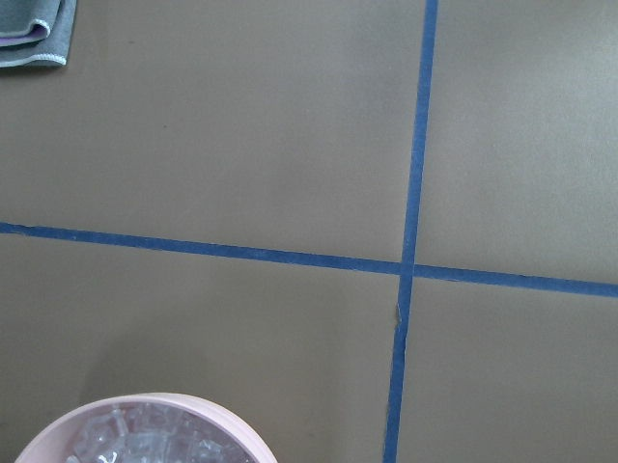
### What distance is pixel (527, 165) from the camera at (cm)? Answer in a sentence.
The distance between the lens and pixel (527, 165) is 35.4 cm.

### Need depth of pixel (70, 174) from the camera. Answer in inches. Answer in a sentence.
In this image, the depth of pixel (70, 174) is roughly 15.8 in.

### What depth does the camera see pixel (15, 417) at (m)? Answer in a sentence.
Measured from the camera, pixel (15, 417) is 0.388 m away.

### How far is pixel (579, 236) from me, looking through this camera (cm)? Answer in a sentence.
Along the camera's viewing axis, pixel (579, 236) is 34.5 cm out.

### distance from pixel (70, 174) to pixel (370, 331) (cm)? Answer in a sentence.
The actual distance between pixel (70, 174) and pixel (370, 331) is close to 29.8 cm.

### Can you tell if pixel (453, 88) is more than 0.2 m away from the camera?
yes

